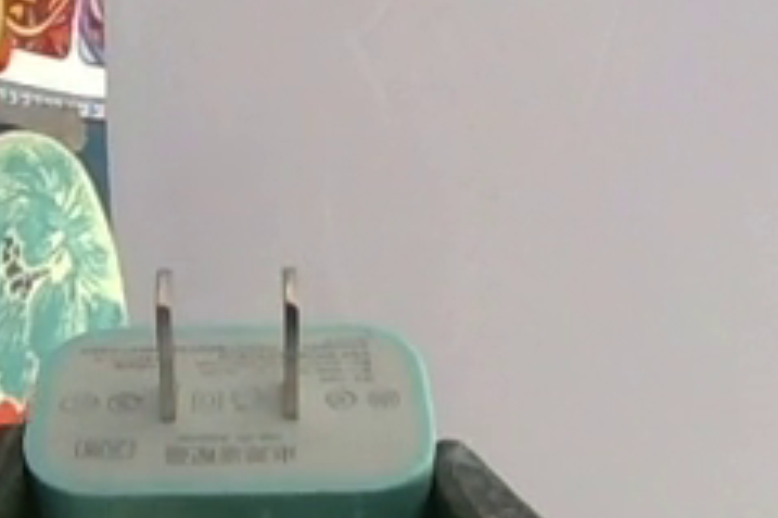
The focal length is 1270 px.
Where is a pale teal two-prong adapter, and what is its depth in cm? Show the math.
Pixel: (232, 474)
Opposite edges: (30, 469), (423, 499)
Apparent span = sqrt((423 - 30)^2 + (499 - 469)^2) = 394 px
Real span: about 3.9 cm
Depth = focal length * real span / apparent span = 1270 * 3.9 / 394 = 12.6 cm
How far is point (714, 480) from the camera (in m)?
0.70
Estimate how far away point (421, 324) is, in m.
0.73
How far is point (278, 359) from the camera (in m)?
0.14
